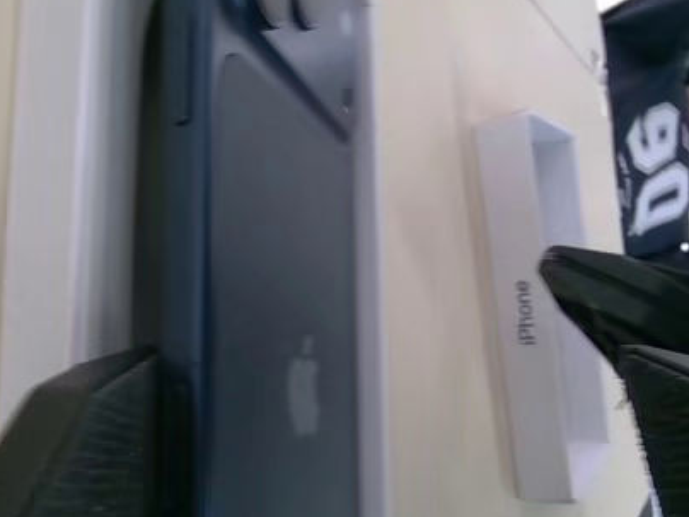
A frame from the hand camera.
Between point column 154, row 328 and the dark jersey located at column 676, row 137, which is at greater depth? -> The dark jersey located at column 676, row 137, by depth.
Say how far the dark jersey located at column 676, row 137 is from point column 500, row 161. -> Straight line: 845 mm.
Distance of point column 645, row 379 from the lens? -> It's roughly 92 mm from the lens.
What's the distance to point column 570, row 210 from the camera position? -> 404 mm, roughly.
